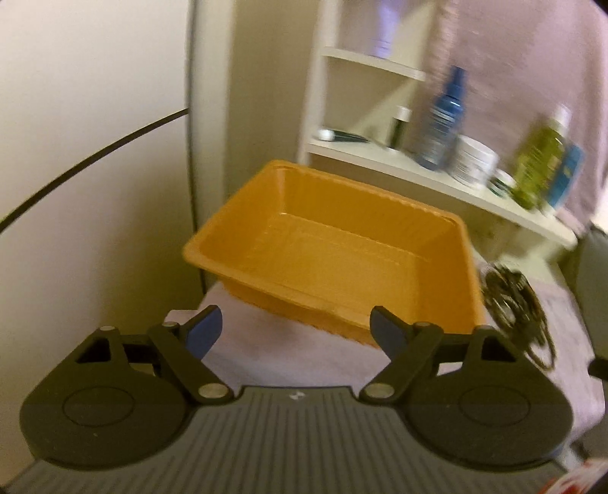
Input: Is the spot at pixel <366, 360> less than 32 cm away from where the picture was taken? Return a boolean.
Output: true
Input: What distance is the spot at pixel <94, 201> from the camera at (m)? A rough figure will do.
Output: 0.26 m, roughly.
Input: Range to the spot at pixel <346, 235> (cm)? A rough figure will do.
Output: Maybe 34 cm.
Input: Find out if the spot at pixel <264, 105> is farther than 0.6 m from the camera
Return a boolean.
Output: false
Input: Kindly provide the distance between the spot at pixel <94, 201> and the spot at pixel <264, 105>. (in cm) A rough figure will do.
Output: Around 32 cm.
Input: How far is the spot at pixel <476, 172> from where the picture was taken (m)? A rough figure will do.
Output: 0.31 m, roughly.
